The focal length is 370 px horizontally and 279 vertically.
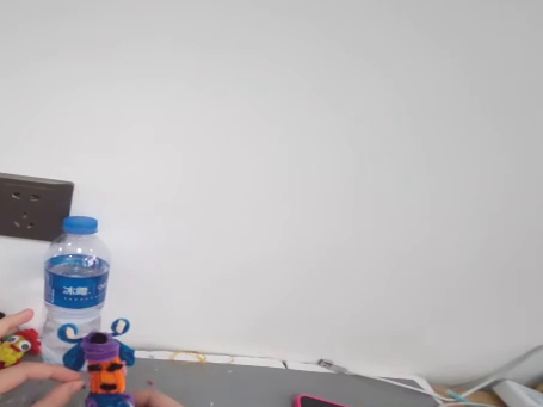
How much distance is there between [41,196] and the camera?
0.296 meters

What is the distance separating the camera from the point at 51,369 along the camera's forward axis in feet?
0.691

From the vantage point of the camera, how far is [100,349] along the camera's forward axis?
0.776 feet

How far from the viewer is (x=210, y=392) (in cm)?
38.4

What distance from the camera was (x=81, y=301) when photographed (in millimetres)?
307

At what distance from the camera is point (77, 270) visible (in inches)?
11.91

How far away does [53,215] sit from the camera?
0.307 metres
